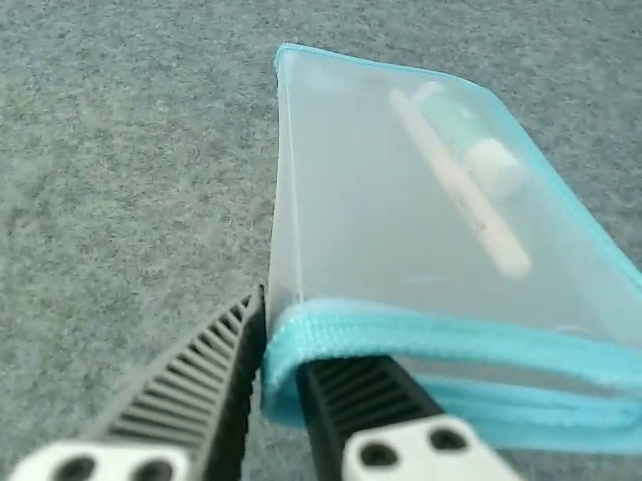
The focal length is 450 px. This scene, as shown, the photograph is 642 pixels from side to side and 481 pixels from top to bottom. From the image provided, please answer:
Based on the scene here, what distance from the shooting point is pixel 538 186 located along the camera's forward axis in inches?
8.74

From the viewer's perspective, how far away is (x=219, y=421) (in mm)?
83

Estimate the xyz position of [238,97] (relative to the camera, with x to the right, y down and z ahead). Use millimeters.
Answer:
(-46, -80, 252)

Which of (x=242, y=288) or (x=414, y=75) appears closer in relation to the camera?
(x=242, y=288)

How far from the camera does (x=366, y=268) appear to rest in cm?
19.0

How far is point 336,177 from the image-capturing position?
8.40 inches

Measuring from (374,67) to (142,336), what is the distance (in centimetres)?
18.8

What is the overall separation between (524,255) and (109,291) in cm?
18.1

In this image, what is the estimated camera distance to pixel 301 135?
0.745 ft

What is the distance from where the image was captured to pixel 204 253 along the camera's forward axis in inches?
8.06

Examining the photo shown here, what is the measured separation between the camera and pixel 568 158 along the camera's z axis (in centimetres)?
25.0

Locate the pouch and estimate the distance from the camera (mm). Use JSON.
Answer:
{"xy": [402, 229], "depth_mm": 202}

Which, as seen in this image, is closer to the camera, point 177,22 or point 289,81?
point 289,81

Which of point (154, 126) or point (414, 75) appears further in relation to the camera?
point (414, 75)

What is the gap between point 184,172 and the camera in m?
0.225

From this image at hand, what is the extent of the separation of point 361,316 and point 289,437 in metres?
0.088

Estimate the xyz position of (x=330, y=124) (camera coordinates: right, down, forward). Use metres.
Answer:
(0.005, -0.059, 0.232)
